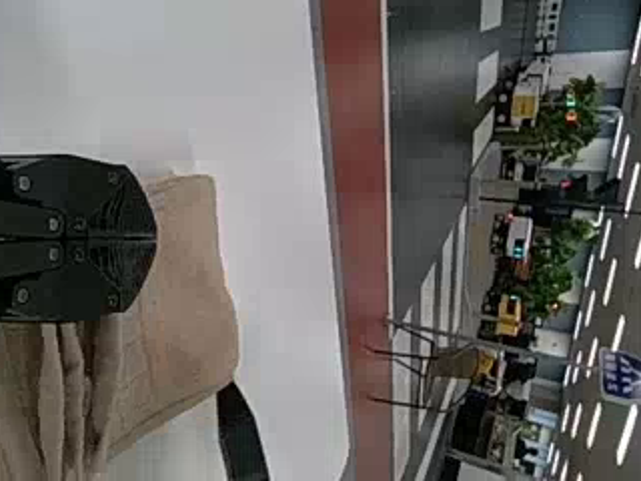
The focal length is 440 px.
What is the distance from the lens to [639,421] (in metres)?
6.058

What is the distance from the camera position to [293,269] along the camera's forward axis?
54.2cm

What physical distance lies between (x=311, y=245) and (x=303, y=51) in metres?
0.238

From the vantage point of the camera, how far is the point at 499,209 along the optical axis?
905.1 cm

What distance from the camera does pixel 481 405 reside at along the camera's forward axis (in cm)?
852.2

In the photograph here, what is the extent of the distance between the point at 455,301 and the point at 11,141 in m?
6.833

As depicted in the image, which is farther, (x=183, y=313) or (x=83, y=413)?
(x=183, y=313)

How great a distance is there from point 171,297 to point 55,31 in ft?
0.609

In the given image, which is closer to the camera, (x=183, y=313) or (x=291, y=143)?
(x=183, y=313)

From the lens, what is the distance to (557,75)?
9.565 meters

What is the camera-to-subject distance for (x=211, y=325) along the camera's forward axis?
0.344 meters

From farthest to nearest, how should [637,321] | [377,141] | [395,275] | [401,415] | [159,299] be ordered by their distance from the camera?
[637,321] → [401,415] → [395,275] → [377,141] → [159,299]

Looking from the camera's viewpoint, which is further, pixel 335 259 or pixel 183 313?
pixel 335 259

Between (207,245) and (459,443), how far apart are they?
9.230 m

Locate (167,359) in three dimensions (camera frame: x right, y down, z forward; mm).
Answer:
(-115, 89, 320)

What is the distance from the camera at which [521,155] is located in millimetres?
8644

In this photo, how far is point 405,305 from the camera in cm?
425.1

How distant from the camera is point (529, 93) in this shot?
8.162 meters

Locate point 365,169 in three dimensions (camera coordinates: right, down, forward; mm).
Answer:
(306, -491, 3011)

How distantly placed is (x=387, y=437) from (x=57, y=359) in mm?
4588

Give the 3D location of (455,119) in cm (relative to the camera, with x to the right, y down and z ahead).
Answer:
(160.3, -144.6, 522.7)

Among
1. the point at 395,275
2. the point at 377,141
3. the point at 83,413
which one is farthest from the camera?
the point at 395,275

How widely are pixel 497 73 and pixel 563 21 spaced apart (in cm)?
307.2
